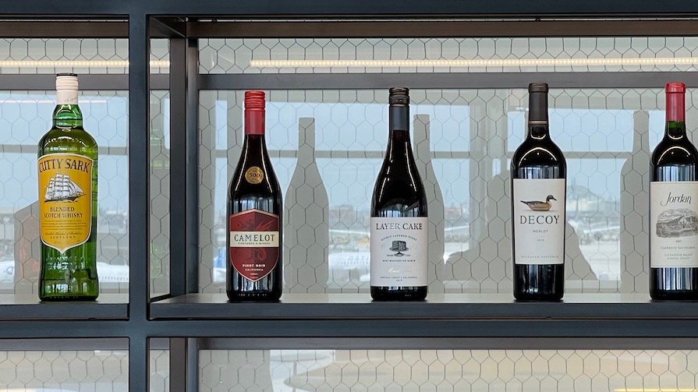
### distance camera the red wine bottle with red foil capsule at pixel column 677, row 209
Answer in a sentence.
The depth of the red wine bottle with red foil capsule at pixel column 677, row 209 is 1.86 m.

